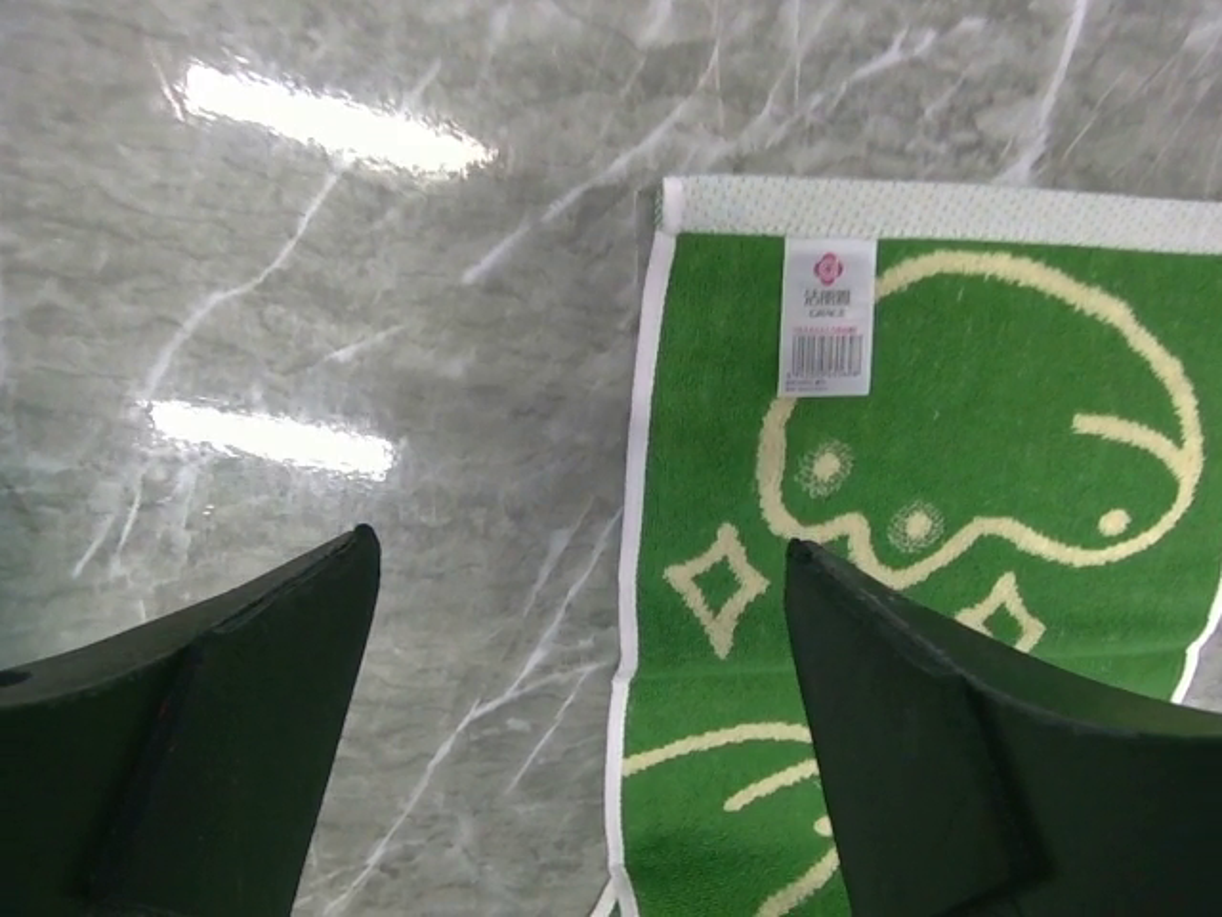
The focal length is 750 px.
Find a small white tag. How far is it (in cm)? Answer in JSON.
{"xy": [829, 272], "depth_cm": 23.2}
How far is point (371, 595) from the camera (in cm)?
14.3
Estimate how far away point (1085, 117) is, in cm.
23.0
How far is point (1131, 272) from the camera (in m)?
0.25
